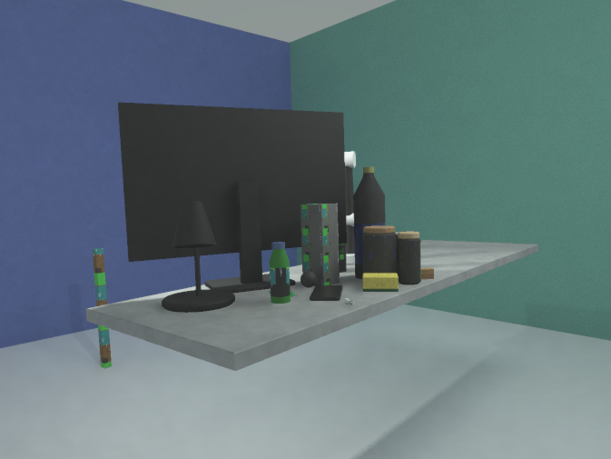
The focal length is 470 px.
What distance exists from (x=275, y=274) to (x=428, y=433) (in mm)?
1218

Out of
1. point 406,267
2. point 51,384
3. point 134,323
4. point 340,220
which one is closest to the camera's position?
point 134,323

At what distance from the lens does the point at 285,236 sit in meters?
1.323

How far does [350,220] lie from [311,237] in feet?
1.229

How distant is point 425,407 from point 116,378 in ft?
5.317

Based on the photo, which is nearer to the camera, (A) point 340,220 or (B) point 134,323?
(B) point 134,323

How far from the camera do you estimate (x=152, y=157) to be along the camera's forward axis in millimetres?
1156

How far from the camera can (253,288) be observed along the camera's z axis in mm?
1204

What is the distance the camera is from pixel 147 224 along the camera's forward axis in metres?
1.159

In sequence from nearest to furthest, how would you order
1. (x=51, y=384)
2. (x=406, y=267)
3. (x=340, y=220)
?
1. (x=406, y=267)
2. (x=340, y=220)
3. (x=51, y=384)

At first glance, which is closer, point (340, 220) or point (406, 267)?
point (406, 267)

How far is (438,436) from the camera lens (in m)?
1.838

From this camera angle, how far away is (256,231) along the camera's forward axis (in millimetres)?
1257

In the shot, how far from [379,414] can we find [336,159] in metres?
1.224

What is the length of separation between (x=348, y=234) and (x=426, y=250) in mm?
469

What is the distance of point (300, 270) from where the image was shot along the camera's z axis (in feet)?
4.945

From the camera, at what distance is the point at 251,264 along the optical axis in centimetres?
125.5

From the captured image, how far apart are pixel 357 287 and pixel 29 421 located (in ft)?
5.747

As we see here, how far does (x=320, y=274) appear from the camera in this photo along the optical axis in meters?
1.230

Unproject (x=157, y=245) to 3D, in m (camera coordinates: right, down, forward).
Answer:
(-0.371, 0.041, 1.172)

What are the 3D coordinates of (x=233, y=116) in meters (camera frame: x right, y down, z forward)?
(-0.189, -0.296, 1.241)

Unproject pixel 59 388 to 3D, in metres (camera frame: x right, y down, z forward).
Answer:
(-1.282, 0.828, 2.411)
